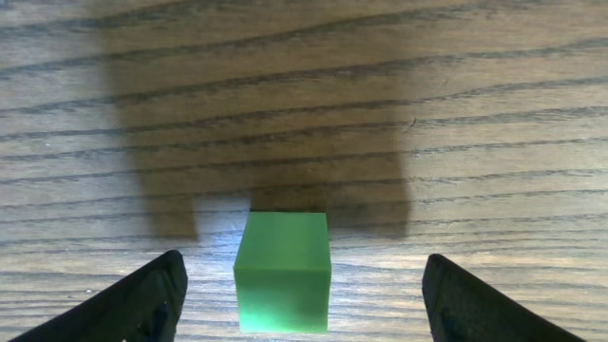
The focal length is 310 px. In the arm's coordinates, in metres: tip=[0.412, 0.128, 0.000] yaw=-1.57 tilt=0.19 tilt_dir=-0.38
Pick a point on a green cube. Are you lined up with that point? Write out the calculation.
Green cube: pixel (283, 271)
Going straight down, the gripper lands at: (305, 266)
Error right in the picture ≈ -0.006 m
Error up in the picture ≈ 0.009 m
Picture right, in the arm's axes = (cos(yaw), sin(yaw)) = (cos(-1.57), sin(-1.57)) = (0.001, -1.000)
Picture up, in the arm's axes = (-sin(yaw), cos(yaw)) = (1.000, 0.001)
Move = error right × picture right + error up × picture up = -0.006 × (0.001, -1.000) + 0.009 × (1.000, 0.001) = (0.009, 0.006) m
Target = tip + move = (0.412, 0.128) + (0.009, 0.006) = (0.421, 0.134) m
Length of the move = √(0.009² + 0.006²) = 0.011 m
Lined up (within 0.02 m)? 0.011 < 0.02, so yes
